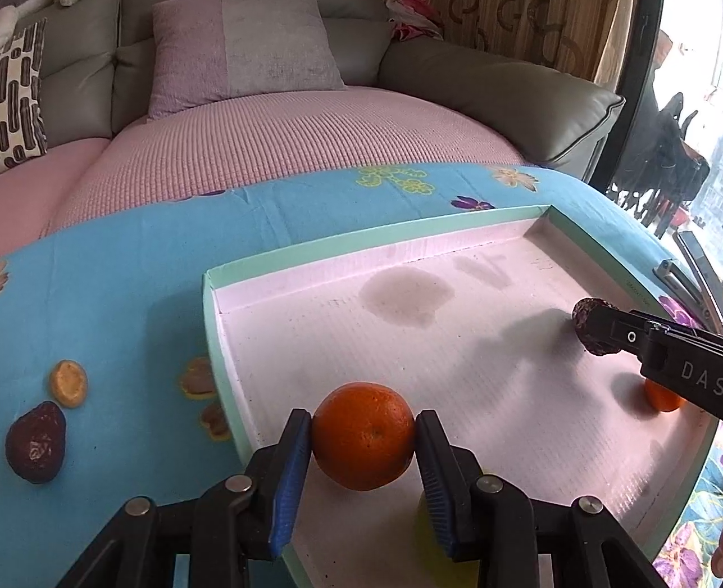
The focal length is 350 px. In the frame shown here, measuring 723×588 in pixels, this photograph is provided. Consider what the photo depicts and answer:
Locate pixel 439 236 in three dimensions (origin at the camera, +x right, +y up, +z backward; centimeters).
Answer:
(5.4, 4.1, -23.4)

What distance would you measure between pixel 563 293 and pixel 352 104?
475 millimetres

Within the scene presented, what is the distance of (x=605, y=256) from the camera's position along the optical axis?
237 mm

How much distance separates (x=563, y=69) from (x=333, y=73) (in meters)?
0.564

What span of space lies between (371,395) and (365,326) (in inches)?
2.96

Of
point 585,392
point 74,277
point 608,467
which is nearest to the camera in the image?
point 608,467

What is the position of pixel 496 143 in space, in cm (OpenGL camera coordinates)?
(22.4, 25.8, -51.0)

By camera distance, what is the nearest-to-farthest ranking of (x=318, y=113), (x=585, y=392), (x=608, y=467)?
(x=608, y=467)
(x=585, y=392)
(x=318, y=113)

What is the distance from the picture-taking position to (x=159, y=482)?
4.48 inches

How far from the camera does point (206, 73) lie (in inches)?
20.21

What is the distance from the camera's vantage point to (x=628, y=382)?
0.569 ft

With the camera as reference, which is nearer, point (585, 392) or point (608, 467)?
point (608, 467)

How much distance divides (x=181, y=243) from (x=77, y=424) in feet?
0.493

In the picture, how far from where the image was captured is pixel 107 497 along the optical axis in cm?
10.2

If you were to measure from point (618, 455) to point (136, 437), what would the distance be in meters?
0.251

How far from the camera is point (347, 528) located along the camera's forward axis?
11.0 centimetres

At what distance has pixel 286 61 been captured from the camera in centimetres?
56.7

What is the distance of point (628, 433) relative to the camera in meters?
0.146

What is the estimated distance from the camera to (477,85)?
23.56 inches

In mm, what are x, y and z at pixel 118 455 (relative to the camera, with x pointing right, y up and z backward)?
(-114, -72, -118)

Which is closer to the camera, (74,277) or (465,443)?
(465,443)

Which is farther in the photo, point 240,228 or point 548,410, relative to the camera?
point 240,228

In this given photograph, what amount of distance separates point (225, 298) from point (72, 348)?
0.359 ft
